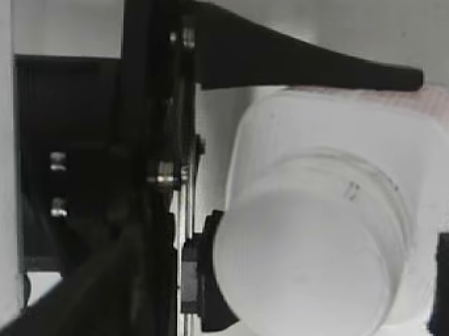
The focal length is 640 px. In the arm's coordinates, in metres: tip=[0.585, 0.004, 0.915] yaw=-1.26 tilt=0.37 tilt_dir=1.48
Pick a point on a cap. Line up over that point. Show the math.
Cap: at (305, 271)
Spot straight below the gripper: (307, 256)
Error right in the picture ~ 0.000 m
Error up in the picture ~ -0.003 m
Picture right, in the arm's axes = (cos(yaw), sin(yaw)) = (cos(-1.26), sin(-1.26)) = (0.306, -0.952)
Picture up, in the arm's axes = (-sin(yaw), cos(yaw)) = (0.952, 0.306)
Move = error right * picture right + error up * picture up = 0.000 * (0.306, -0.952) + (-0.003) * (0.952, 0.306) = (-0.003, -0.001) m
New position = tip + move = (0.585, 0.004) + (-0.003, -0.001) = (0.582, 0.003) m
Length of the move = sqrt((-0.003)**2 + (-0.001)**2) = 0.003 m
Lined up already (within 0.02 m)? 0.003 < 0.02, so yes
